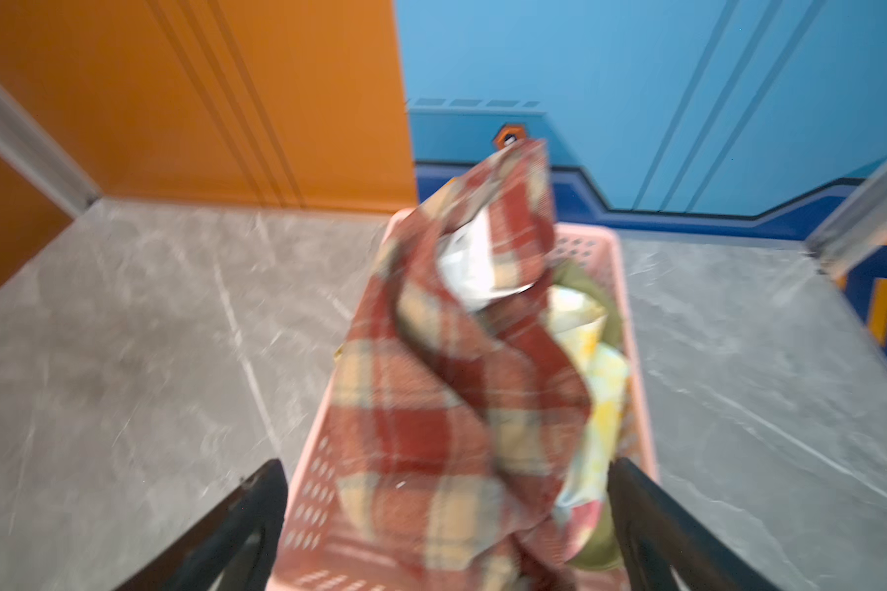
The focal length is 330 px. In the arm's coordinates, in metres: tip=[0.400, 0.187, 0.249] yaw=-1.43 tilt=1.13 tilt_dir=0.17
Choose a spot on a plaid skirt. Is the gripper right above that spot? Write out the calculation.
Plaid skirt: pixel (445, 409)
Where the gripper would land: (455, 520)
Offset right in the image ≈ -0.005 m
Offset up in the image ≈ 0.057 m
Image right, in the arm's axes = (cos(yaw), sin(yaw)) = (cos(-1.43), sin(-1.43)) = (0.140, -0.990)
Image up, in the arm's axes = (-sin(yaw), cos(yaw)) = (0.990, 0.140)
Move = offset right · image right + offset up · image up = -0.005 · (0.140, -0.990) + 0.057 · (0.990, 0.140) = (0.056, 0.013) m
Target = tip + move = (0.400, 0.187) + (0.056, 0.013) = (0.456, 0.200) m
Length of the move = √(0.056² + 0.013²) = 0.057 m
Lined up (within 0.02 m)? 0.057 ≥ 0.02, so no
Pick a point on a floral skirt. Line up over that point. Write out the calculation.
Floral skirt: pixel (599, 399)
Where the gripper would land: (455, 520)
Offset right in the image ≈ 0.112 m
Offset up in the image ≈ 0.074 m
Image right, in the arm's axes = (cos(yaw), sin(yaw)) = (cos(-1.43), sin(-1.43)) = (0.140, -0.990)
Image up, in the arm's axes = (-sin(yaw), cos(yaw)) = (0.990, 0.140)
Move = offset right · image right + offset up · image up = 0.112 · (0.140, -0.990) + 0.074 · (0.990, 0.140) = (0.089, -0.101) m
Target = tip + move = (0.400, 0.187) + (0.089, -0.101) = (0.489, 0.086) m
Length of the move = √(0.089² + (-0.101)²) = 0.135 m
Already lined up (within 0.02 m)? 0.135 ≥ 0.02, so no
